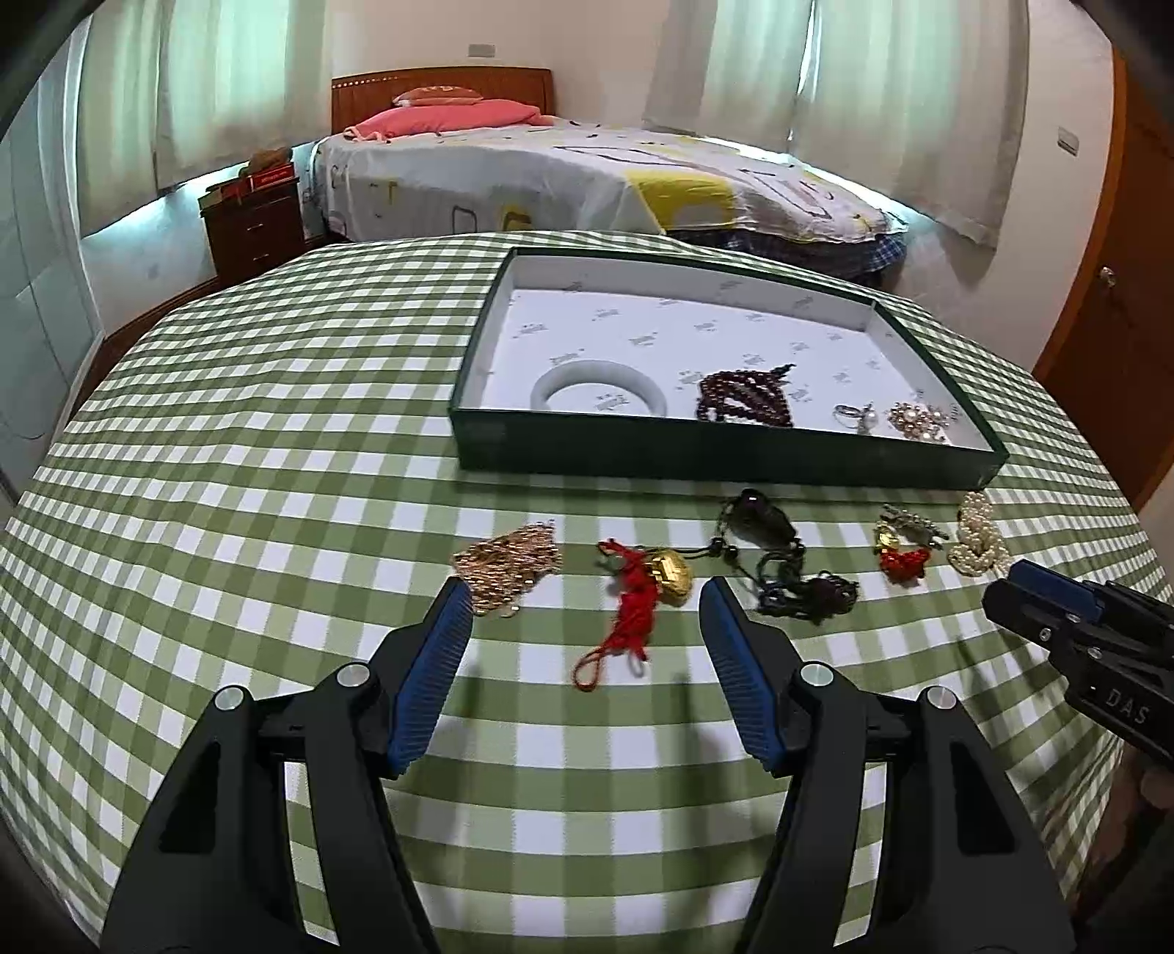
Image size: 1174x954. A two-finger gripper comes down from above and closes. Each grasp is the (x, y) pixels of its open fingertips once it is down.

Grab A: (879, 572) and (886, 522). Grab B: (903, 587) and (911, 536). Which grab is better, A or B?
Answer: B

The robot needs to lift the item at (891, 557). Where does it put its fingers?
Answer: [[869, 517], [926, 591]]

